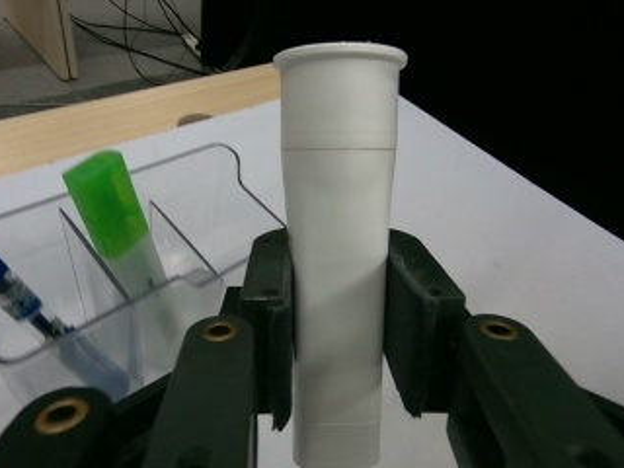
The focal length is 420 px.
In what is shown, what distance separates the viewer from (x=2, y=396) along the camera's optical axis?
0.204 m

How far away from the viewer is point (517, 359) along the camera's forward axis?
0.063 meters

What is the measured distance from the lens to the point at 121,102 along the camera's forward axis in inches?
16.83

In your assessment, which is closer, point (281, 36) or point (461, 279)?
point (461, 279)

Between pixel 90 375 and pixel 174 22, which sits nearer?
pixel 90 375

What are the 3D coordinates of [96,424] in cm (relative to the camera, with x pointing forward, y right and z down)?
(5.4, -2.8, 2.5)

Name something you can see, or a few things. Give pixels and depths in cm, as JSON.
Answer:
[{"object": "organizer", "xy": [211, 166], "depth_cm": 22.0}, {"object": "white cylindrical tube", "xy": [340, 195], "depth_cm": 7.3}, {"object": "green-capped highlighter", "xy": [108, 207], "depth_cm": 16.6}]

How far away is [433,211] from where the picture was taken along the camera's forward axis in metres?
0.393

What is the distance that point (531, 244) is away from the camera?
39.5cm

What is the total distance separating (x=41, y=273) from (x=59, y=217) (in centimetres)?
2.6

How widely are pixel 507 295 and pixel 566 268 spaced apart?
86mm

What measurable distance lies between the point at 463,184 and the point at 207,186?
29.8 centimetres

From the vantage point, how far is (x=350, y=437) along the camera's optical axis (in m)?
0.097

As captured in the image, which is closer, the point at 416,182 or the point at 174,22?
the point at 416,182

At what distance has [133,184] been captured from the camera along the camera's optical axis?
177mm

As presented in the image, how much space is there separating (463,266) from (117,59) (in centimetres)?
181.1

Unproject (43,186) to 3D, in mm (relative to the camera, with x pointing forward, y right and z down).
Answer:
(300, -195, -35)

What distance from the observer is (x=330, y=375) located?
89 millimetres
